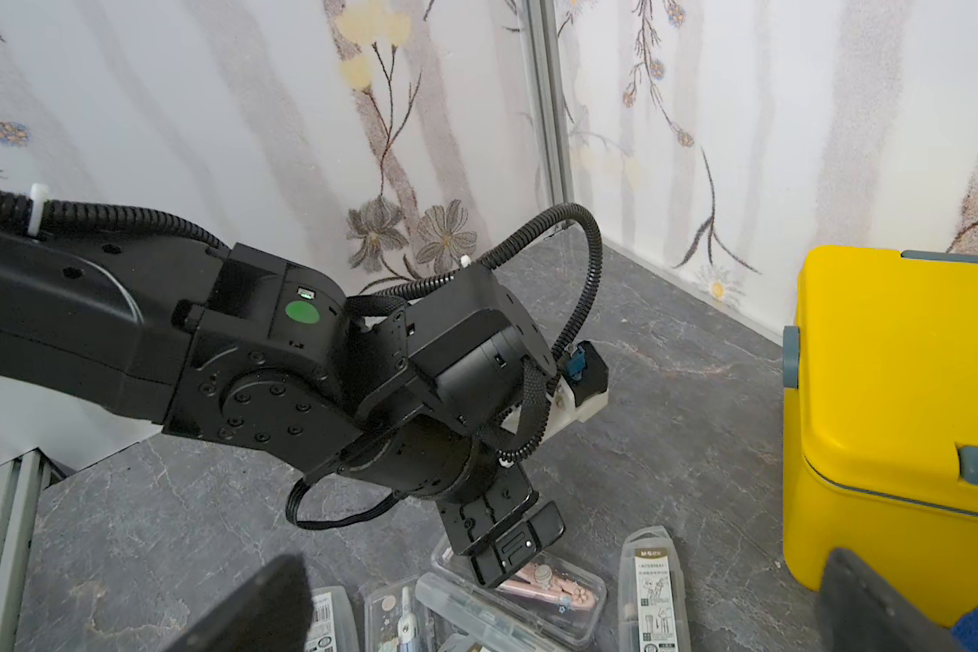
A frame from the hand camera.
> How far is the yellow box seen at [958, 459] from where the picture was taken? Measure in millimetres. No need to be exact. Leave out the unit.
281
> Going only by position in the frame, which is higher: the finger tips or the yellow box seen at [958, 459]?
the yellow box seen at [958, 459]
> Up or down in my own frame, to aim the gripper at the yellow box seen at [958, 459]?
down
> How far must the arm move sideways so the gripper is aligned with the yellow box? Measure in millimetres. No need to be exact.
221 to the right
